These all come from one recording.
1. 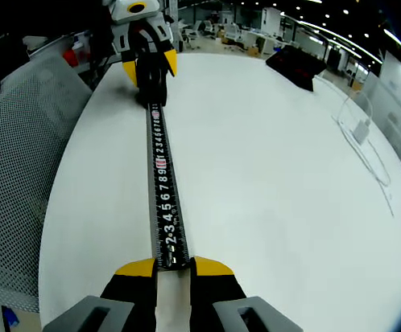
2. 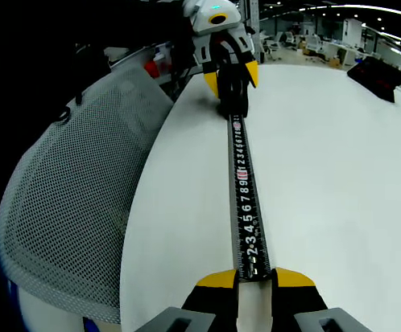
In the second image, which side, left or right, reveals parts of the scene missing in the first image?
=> left
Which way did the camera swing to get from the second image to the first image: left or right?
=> right
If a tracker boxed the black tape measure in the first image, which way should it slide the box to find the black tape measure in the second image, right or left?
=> right
